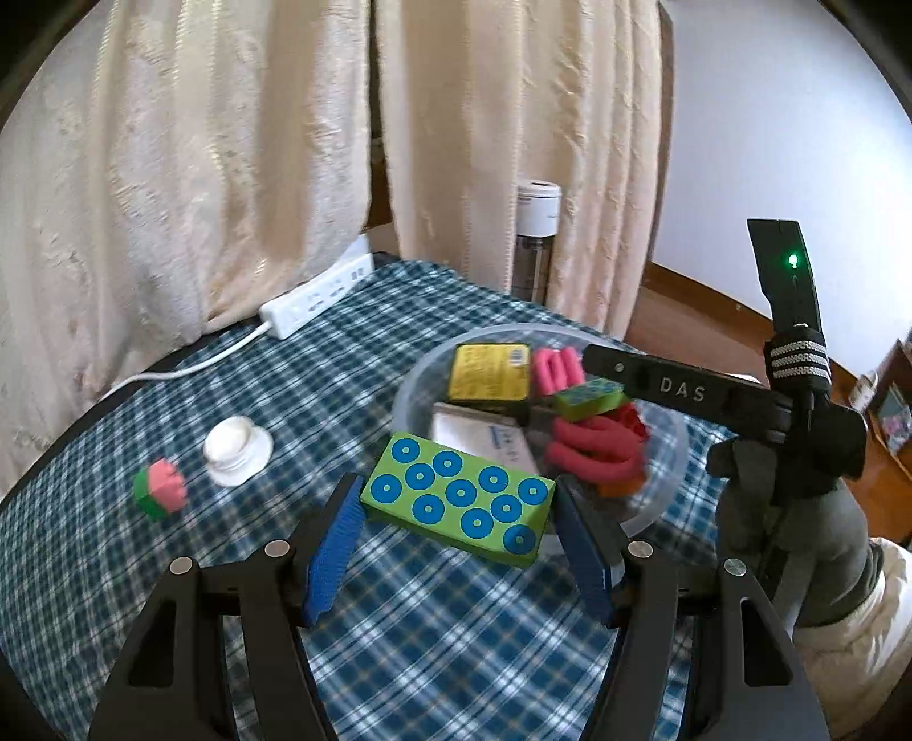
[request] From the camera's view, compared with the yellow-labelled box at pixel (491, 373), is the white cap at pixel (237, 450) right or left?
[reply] left
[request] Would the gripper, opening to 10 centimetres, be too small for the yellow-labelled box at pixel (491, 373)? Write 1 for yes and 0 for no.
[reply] 0
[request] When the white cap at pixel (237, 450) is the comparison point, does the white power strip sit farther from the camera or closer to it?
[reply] farther
